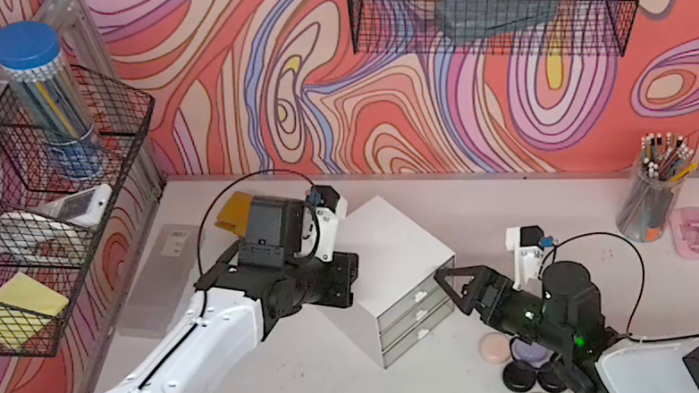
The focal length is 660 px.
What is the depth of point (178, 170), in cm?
124.8
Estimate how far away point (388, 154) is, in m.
1.225
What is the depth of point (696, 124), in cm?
118.8
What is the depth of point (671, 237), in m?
1.132
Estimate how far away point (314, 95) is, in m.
1.129
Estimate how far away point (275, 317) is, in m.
0.650
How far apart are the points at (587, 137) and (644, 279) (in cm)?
43.2
